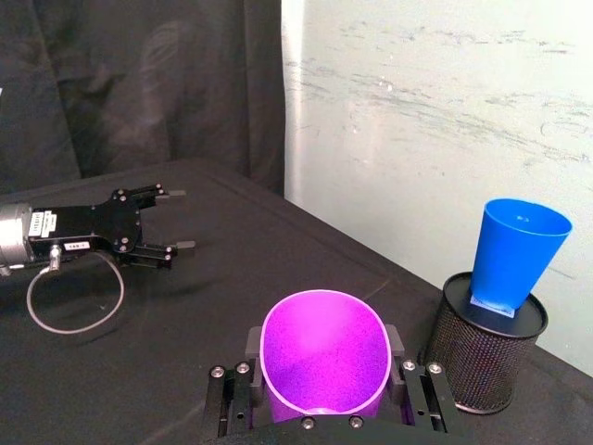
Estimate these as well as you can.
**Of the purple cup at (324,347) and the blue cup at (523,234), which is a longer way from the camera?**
the blue cup

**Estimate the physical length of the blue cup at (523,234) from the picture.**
9.3 centimeters

